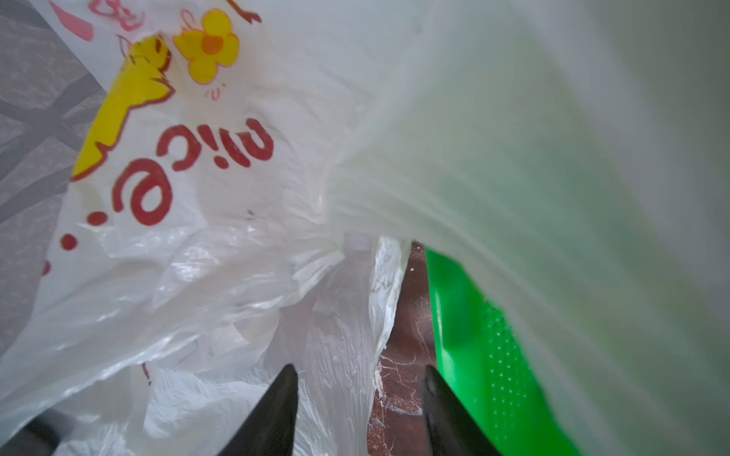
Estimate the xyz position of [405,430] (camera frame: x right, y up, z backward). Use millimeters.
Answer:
(52, -198, -270)

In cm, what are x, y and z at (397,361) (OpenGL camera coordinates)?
(4.0, -12.2, -25.3)

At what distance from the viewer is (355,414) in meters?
0.300

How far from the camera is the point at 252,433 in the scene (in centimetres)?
6.4

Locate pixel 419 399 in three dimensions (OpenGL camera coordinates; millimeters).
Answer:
(61, -154, -249)

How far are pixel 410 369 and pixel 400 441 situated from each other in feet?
0.314

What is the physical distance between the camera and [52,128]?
1.251 feet

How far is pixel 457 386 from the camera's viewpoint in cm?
16.7

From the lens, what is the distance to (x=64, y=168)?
39.3cm

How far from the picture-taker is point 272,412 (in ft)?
0.231

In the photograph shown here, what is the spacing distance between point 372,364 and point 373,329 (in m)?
0.043

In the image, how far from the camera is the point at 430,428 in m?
0.083

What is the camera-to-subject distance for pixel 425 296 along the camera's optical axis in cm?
21.8

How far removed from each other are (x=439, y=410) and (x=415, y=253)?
0.147 meters

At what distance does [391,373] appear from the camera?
261 mm
